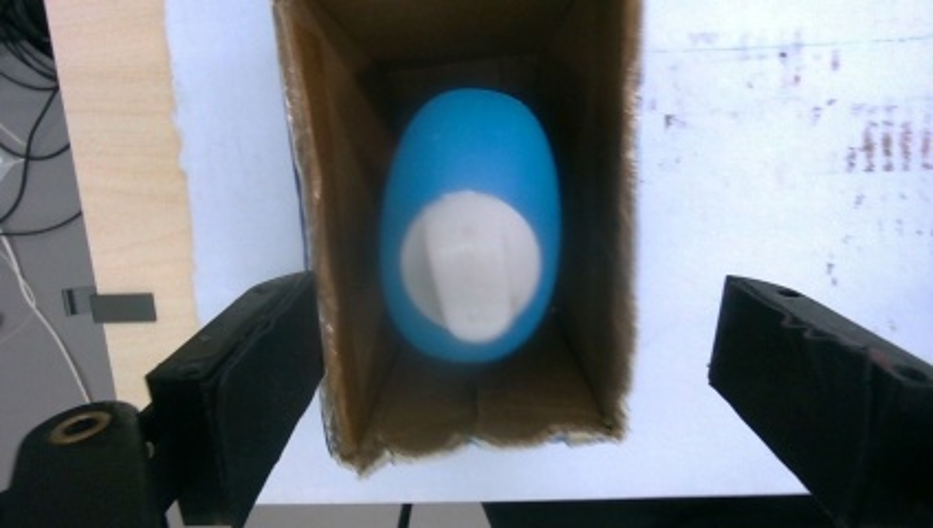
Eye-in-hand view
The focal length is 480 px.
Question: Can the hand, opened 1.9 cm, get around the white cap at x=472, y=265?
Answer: Nope

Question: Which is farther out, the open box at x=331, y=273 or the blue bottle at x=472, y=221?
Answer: open box

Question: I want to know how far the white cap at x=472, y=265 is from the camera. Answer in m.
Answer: 0.104

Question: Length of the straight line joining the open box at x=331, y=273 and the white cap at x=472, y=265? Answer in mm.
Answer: 62

